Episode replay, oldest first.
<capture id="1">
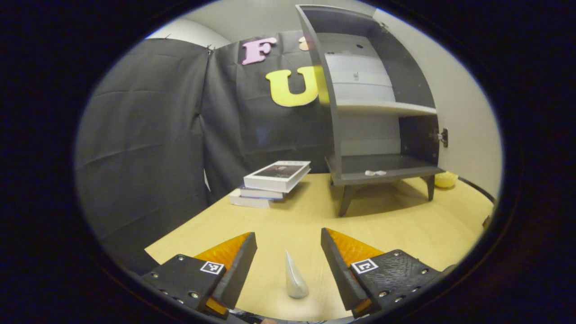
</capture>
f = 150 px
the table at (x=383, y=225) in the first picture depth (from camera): 0.294 meters
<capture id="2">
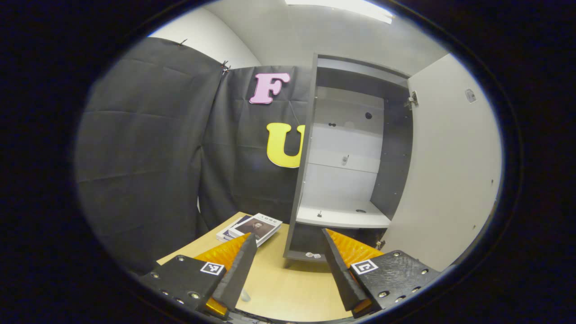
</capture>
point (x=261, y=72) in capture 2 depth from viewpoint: 1.002 meters
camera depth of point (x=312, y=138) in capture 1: 0.801 meters
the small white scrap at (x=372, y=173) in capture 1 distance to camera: 0.330 meters
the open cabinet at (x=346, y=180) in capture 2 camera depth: 0.689 meters
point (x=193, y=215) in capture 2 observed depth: 0.899 meters
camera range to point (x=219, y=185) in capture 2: 1.028 meters
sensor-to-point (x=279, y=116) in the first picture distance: 0.806 meters
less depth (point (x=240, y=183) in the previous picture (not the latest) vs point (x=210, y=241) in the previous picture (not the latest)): Point (x=210, y=241) in the previous picture (not the latest)
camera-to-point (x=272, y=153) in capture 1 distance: 0.858 meters
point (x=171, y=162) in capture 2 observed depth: 0.755 meters
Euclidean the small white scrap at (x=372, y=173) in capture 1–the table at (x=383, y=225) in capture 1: 0.168 meters
